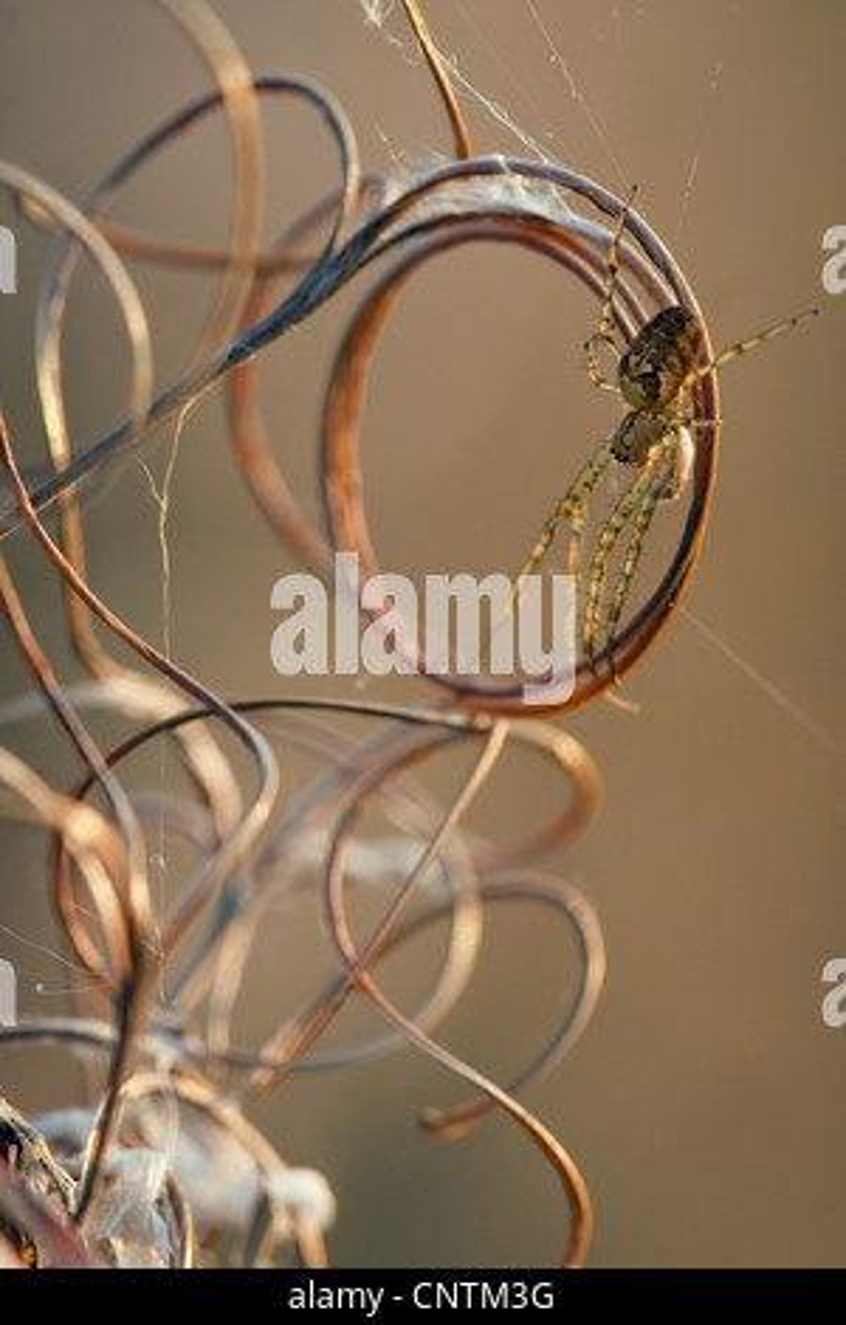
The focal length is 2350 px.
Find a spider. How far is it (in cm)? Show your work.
Location: (638, 438)
Opposite edges: (587, 658), (633, 190)
Apparent span = sqrt((633 - 587)^2 + (658 - 190)^2) = 470 px
Physical span: about 1.7 cm
Distance = focal length * physical span / apparent span = 2350 * 1.7 / 470 = 8.5 cm
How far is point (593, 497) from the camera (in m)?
0.103
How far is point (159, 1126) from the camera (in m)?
0.092
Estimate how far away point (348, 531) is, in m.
0.087
